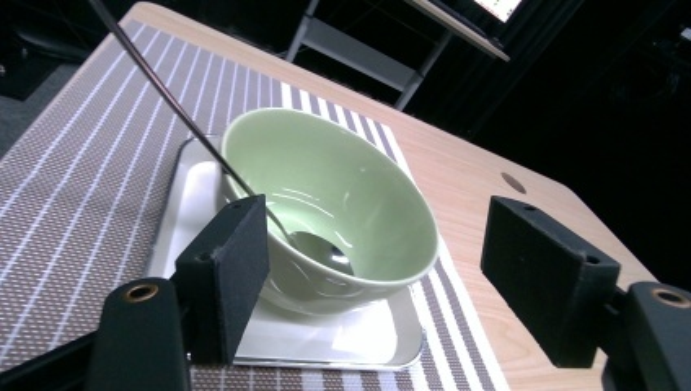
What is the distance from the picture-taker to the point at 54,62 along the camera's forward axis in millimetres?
1240

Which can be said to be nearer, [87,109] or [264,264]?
[264,264]

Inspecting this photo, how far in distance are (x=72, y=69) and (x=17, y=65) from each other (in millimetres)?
157

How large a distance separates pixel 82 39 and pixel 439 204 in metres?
1.545

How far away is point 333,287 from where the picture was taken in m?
0.143

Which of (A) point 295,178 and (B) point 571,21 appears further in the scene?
(B) point 571,21

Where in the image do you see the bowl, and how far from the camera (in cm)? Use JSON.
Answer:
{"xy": [326, 191], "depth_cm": 23.6}

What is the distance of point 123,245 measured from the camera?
0.568 feet

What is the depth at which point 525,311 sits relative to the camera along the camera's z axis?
8.4 cm

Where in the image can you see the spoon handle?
(165, 92)

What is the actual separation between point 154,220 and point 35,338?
7.3cm

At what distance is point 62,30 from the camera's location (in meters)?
1.290

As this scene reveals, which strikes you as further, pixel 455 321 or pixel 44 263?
pixel 455 321

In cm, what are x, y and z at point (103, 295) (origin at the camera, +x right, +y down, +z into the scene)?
(-10.5, 4.4, 15.3)

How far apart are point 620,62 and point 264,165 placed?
5.680ft

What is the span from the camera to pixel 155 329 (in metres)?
0.052

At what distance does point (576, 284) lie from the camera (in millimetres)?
68

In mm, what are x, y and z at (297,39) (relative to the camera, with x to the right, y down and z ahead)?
(-255, -829, 1875)

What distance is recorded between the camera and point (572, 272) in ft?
0.227
